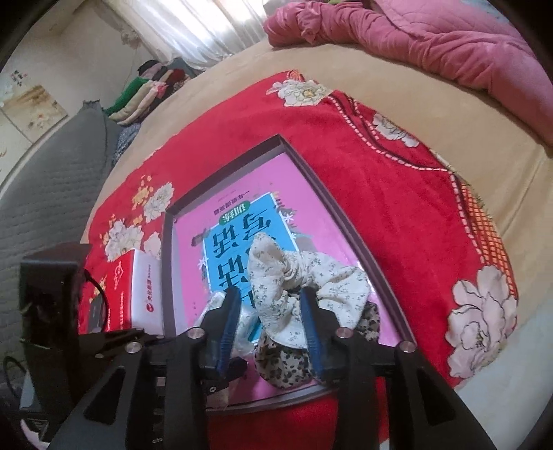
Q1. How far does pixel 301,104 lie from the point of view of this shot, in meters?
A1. About 0.337 meters.

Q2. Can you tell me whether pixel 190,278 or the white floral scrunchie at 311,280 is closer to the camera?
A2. The white floral scrunchie at 311,280, I think.

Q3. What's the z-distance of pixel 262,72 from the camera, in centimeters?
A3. Somewhere near 59.2 centimeters.

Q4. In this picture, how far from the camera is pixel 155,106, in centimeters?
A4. Looks like 138.3 centimeters.

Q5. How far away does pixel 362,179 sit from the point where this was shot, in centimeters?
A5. About 21.4 centimeters from the camera.

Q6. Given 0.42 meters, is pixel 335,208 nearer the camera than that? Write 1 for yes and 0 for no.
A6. 1

